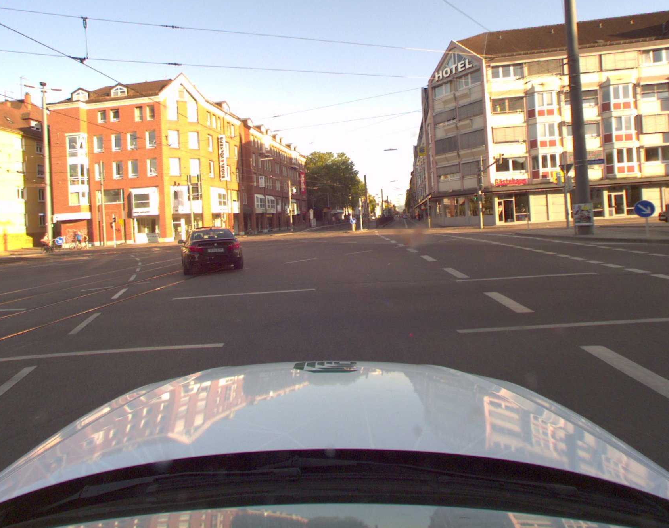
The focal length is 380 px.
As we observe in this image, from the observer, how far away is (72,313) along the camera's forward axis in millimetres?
7530

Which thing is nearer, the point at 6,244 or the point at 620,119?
the point at 620,119

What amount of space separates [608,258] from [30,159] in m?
61.9

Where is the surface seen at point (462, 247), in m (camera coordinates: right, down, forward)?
(5.09, -0.71, 15.64)

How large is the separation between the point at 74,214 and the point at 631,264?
50631mm

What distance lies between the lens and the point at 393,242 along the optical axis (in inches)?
840

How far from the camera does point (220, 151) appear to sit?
1899 inches

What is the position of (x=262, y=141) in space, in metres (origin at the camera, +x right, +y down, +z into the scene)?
(-12.66, -21.01, 64.22)

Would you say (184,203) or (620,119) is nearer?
(620,119)

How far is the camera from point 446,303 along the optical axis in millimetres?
6782

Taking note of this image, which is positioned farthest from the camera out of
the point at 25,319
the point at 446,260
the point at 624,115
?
the point at 624,115

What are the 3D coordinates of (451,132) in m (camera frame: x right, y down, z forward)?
(12.57, -14.09, 40.82)

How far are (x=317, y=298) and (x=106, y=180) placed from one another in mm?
45630

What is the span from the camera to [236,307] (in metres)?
7.33

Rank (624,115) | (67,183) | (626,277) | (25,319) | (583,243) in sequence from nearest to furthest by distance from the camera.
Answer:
(25,319)
(626,277)
(583,243)
(624,115)
(67,183)

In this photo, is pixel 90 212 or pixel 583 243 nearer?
pixel 583 243

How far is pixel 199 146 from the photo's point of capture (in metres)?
45.1

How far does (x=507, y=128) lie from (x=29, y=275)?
1545 inches

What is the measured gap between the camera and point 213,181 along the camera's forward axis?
4705 cm

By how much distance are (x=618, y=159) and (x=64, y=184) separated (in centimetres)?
5871

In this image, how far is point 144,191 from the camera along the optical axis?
43.0 meters

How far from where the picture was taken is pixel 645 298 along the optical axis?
6.47 metres

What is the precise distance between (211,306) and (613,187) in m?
48.3
